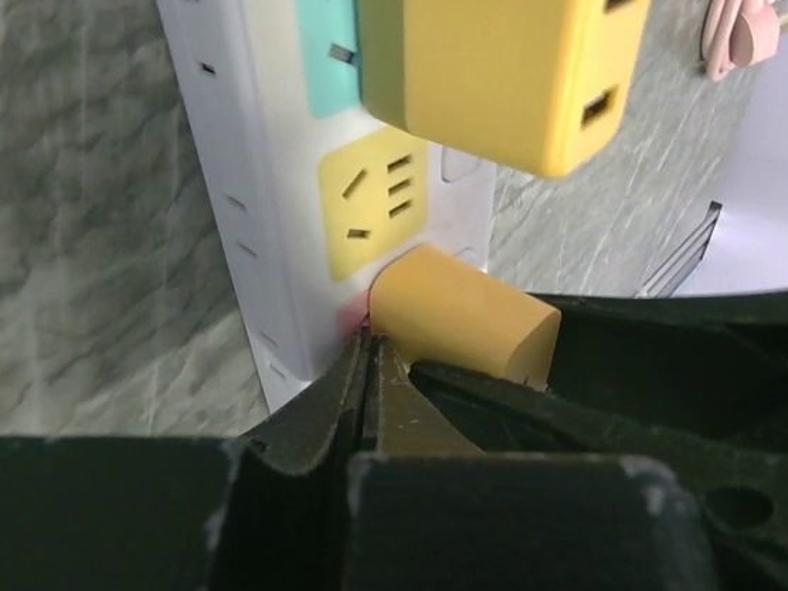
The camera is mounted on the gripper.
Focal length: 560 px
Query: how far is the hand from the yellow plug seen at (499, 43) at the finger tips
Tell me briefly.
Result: It measures 87 millimetres.
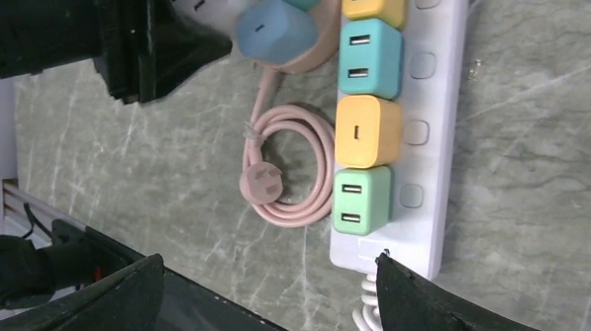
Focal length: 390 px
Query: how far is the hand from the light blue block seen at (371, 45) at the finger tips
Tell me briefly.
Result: It measures 144 millimetres.
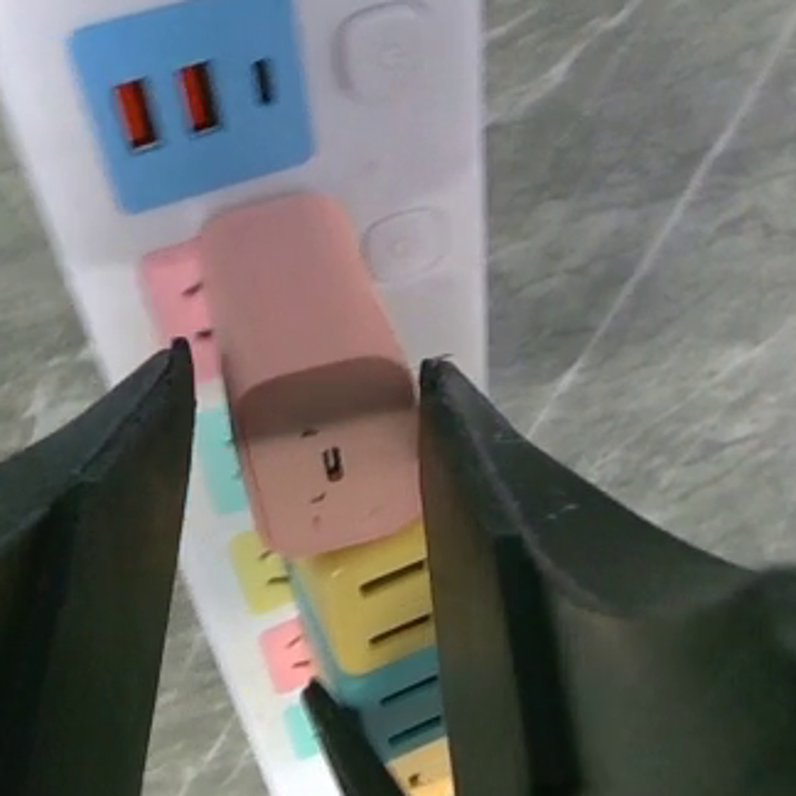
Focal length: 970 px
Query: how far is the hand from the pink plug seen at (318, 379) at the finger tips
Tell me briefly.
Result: It measures 12 millimetres.
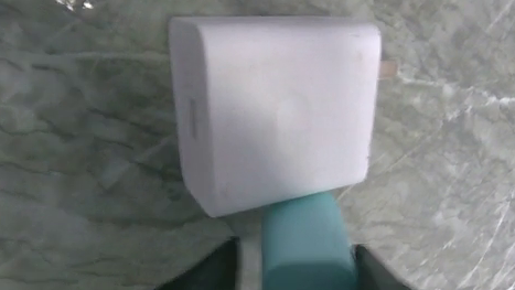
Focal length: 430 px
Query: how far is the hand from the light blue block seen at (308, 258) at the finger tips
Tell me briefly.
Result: It measures 33 millimetres.
